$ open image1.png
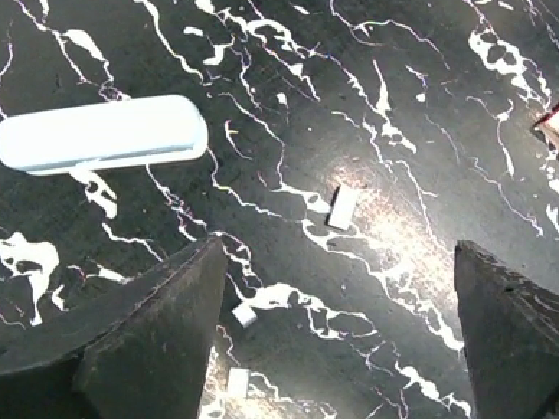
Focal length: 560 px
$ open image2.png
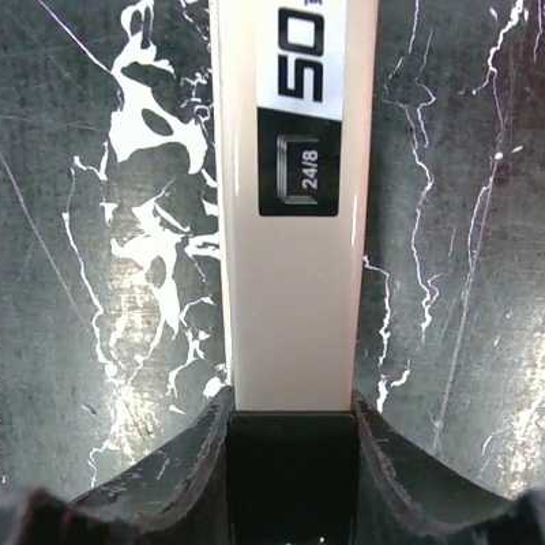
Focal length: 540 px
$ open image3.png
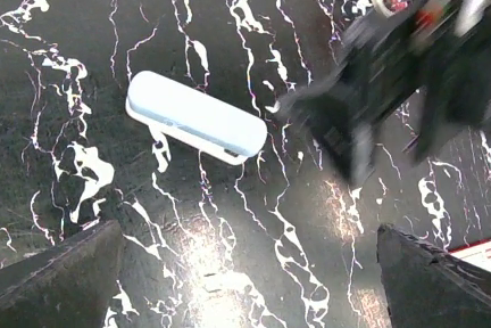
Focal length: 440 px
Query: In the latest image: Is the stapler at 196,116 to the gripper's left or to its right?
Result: left
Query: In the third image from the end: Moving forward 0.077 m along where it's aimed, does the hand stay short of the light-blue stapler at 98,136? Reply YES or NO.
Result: YES
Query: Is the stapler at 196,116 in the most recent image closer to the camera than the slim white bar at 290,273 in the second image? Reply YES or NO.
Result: NO
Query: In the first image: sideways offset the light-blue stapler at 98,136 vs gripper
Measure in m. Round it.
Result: 0.12 m left
